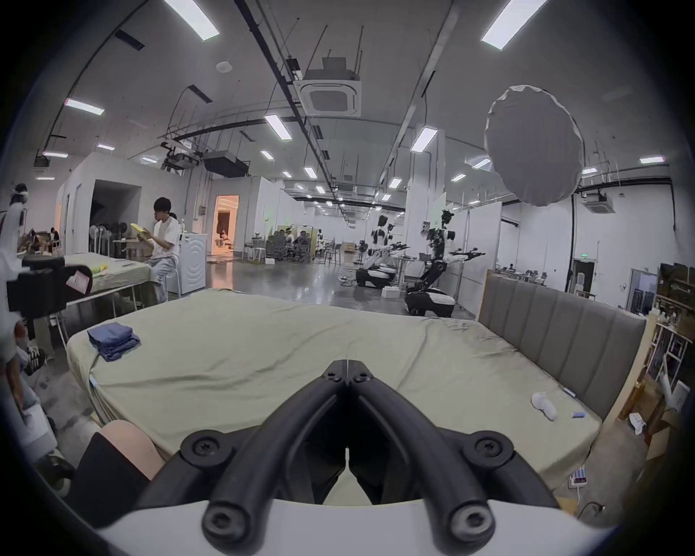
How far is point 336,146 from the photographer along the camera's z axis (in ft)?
24.351

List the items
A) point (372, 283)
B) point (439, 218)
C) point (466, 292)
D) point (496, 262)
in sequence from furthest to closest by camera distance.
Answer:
point (372, 283) → point (439, 218) → point (466, 292) → point (496, 262)

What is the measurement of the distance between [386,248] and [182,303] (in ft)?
12.270

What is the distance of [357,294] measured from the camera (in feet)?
12.365

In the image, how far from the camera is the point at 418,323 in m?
1.158

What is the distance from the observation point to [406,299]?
282.7 cm

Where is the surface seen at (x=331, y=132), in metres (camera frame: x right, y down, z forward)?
(-0.601, -5.577, 6.613)

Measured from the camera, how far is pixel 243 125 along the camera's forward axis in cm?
377.0

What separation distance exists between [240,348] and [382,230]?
391.9cm

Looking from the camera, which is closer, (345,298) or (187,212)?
(345,298)

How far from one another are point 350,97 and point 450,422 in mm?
3888

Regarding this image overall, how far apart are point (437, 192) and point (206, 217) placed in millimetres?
8550

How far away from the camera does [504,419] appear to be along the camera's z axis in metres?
0.374

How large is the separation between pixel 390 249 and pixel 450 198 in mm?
6847

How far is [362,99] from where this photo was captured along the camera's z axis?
14.868 feet

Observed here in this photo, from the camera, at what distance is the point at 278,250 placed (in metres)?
6.942

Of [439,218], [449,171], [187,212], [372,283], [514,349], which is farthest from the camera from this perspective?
[449,171]

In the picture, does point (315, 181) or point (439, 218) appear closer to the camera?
point (439, 218)

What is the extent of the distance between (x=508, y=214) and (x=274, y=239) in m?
11.024

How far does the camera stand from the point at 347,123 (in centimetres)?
595.4

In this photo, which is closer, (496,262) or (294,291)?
(496,262)

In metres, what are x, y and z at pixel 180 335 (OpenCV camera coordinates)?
(-0.661, 0.224, 0.622)

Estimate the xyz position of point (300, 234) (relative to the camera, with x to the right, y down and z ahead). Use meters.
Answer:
(-1.750, -1.638, 7.414)
